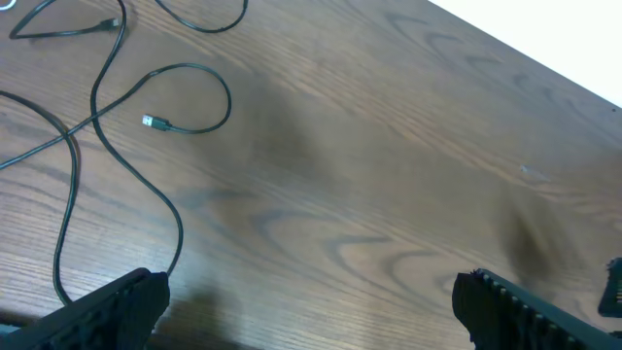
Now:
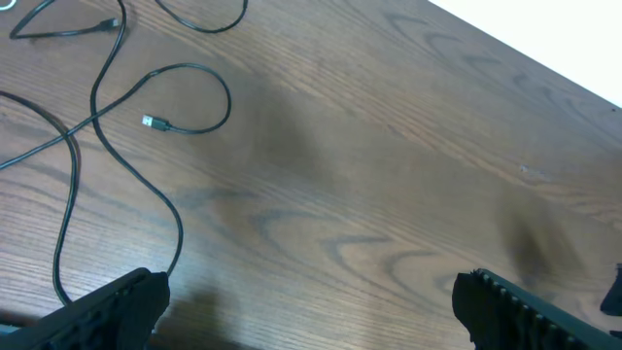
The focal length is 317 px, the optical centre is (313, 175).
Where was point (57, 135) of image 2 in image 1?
[58, 135]
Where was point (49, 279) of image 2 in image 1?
[49, 279]
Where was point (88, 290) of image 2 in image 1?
[89, 290]
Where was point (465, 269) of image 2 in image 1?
[464, 269]
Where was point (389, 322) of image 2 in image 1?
[388, 322]
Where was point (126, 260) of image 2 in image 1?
[127, 260]
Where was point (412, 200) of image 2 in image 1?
[412, 200]
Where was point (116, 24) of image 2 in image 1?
[116, 24]
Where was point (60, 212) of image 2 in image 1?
[60, 212]
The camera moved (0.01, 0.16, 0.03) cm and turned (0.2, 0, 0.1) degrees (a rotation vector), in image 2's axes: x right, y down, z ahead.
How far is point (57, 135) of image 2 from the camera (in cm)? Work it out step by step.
Same point in image 1: (58, 135)
Lens distortion: small
Without the rotation = (58, 135) rotated by (-0.2, 0, -0.1) degrees = (58, 137)
Shift in y = 137 - 135 = 2 px, too small to triangulate
Depth by eye ≈ 37.6 cm
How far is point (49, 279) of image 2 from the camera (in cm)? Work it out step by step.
Same point in image 1: (49, 279)
Lens distortion: small
Without the rotation = (49, 279) rotated by (-0.2, 0, -0.1) degrees = (49, 281)
Shift in y = 281 - 279 = 2 px, too small to triangulate
Depth by eye ≈ 33.8 cm
